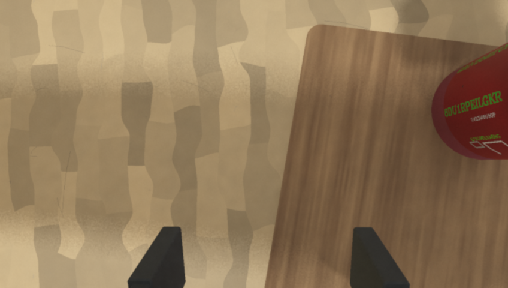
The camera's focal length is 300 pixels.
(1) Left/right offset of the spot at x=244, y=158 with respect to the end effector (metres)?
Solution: left 0.015 metres
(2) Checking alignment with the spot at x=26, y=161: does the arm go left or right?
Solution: left
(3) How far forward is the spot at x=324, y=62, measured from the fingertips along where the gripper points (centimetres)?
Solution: 10.6 centimetres
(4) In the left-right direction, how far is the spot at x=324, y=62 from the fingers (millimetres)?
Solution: right 38 millimetres
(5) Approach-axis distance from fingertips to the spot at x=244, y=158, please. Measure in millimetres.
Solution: 89 millimetres
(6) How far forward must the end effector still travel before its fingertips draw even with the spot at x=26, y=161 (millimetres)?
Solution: 95 millimetres
